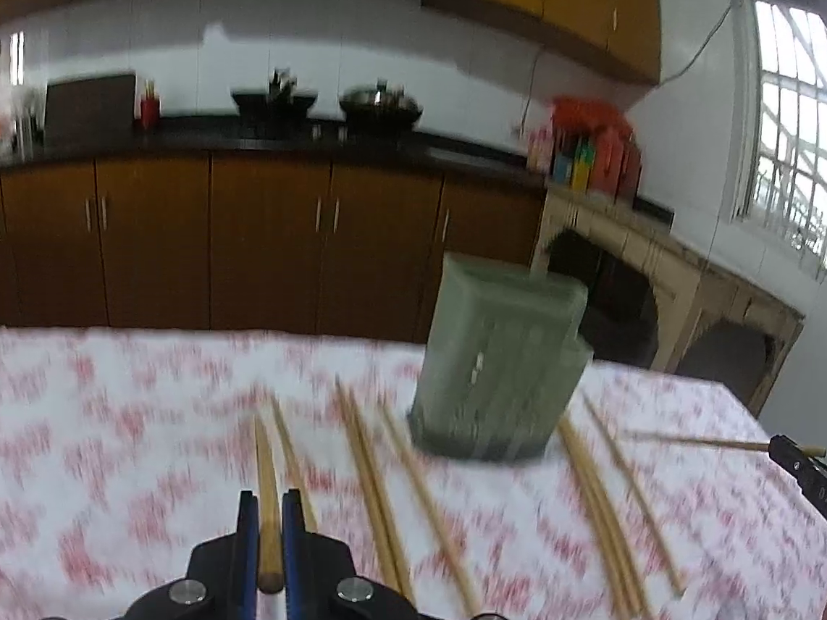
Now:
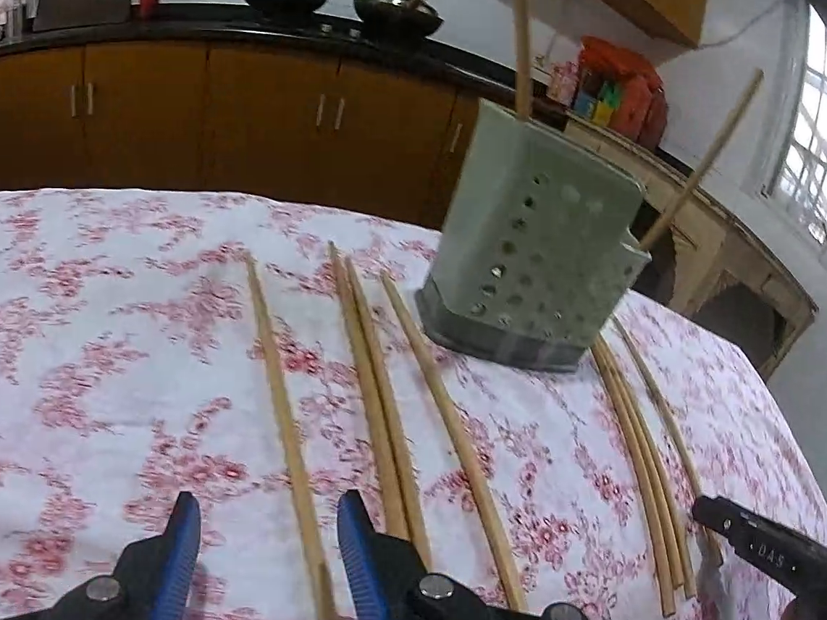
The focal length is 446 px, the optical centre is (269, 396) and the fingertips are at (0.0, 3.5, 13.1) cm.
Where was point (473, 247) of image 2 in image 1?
[445, 376]
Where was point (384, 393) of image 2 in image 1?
[382, 499]
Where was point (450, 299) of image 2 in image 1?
[431, 419]
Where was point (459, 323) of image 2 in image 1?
[439, 437]
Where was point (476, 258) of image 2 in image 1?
[448, 386]
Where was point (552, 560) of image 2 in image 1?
[516, 608]
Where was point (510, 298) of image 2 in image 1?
[477, 412]
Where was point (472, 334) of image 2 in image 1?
[451, 442]
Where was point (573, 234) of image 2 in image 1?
[522, 356]
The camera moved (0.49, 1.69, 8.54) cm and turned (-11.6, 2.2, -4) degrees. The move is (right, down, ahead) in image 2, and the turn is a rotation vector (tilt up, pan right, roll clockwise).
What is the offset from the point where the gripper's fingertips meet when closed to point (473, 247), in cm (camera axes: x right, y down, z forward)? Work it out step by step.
In image 1: (445, 376)
Lens distortion: too large to triangulate
Depth by eye: about 21.8 cm
Right of the camera: about 11.2 cm
Down from the camera: about -8.2 cm
From the fingertips = (right, down, depth) - fingertips = (11.2, -8.2, 21.8) - (0.0, 3.5, 13.1) = (11.2, -11.7, 8.7) cm
Between the fingers? no
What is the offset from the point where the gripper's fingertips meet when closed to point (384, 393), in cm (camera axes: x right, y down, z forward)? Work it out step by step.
In image 1: (382, 499)
Lens distortion: too large to triangulate
Depth by eye: about 22.0 cm
Right of the camera = (x - centre x) * depth / focal length = (384 - 269) * 22.0 / 446 = 5.7 cm
Down from the camera = (y - centre y) * depth / focal length = (393 - 396) * 22.0 / 446 = -0.1 cm
From the fingertips = (right, down, depth) - fingertips = (5.7, -0.1, 22.0) - (0.0, 3.5, 13.1) = (5.7, -3.6, 8.9) cm
Between the fingers? no
